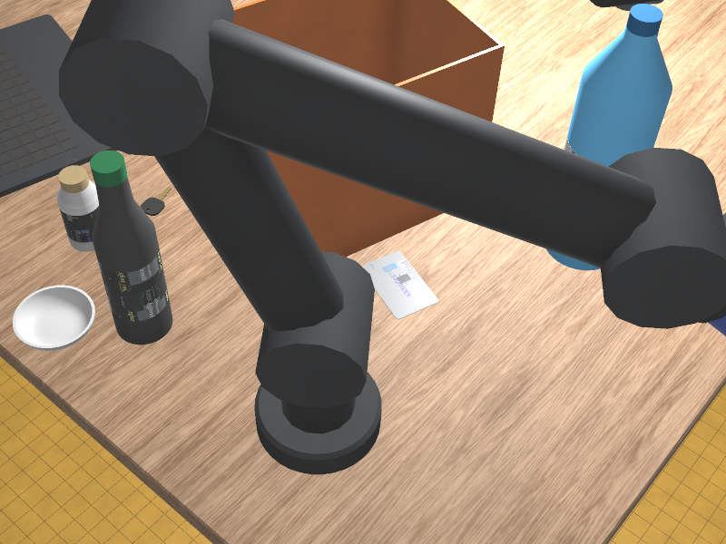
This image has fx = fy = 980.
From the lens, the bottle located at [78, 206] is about 105.1 cm away.
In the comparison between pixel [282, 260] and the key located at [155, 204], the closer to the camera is pixel [282, 260].
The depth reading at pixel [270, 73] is 62.6 cm.
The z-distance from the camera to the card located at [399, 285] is 108.2 cm.
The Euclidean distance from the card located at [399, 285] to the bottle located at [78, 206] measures 35.9 cm.
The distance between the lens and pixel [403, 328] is 104.3 cm.
